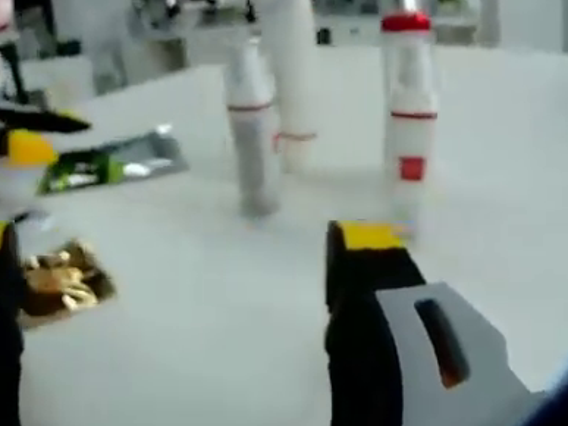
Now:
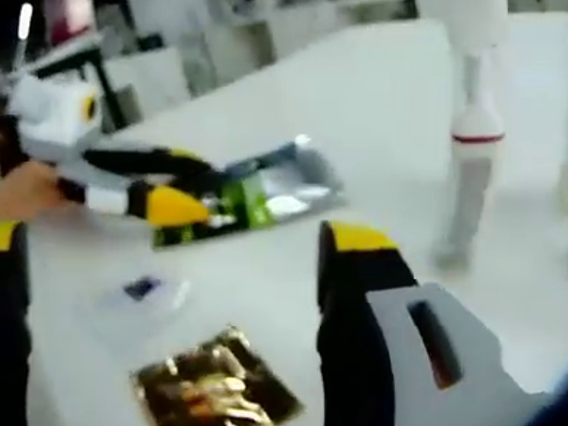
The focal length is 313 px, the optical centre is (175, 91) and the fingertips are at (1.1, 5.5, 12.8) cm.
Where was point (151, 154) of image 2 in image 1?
[40, 115]
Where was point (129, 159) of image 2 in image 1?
[21, 117]
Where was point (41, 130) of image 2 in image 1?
out of view
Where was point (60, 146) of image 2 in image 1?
out of view
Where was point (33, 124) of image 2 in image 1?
out of view
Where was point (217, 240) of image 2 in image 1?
[83, 190]
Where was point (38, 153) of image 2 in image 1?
out of view
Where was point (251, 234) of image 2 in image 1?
[107, 188]
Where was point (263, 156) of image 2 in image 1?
[131, 138]
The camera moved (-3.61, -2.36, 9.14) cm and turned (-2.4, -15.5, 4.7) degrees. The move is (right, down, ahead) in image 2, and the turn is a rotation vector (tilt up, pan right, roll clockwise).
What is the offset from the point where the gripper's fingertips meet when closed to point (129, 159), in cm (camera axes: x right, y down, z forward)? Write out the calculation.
In image 1: (21, 117)
Lens distortion: too large to triangulate
Depth ≈ 31.4 cm
Right of the camera ≈ -4.7 cm
Down from the camera ≈ 7.0 cm
From the fingertips = (right, down, depth) − fingertips = (-4.7, 7.0, 31.4) − (1.1, 5.5, 12.8) = (-5.8, 1.5, 18.6) cm
Would the fingertips close on that exact spot? no
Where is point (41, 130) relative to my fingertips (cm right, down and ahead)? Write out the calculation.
In image 1: out of view, so can't triangulate
Depth ≈ 25.7 cm
Right of the camera ≈ -11.8 cm
Down from the camera ≈ 3.4 cm
From the fingertips = (right, down, depth) − fingertips = (-11.8, 3.4, 25.7) − (1.1, 5.5, 12.8) = (-12.9, -2.1, 12.9) cm
Would the fingertips close on that exact spot? no
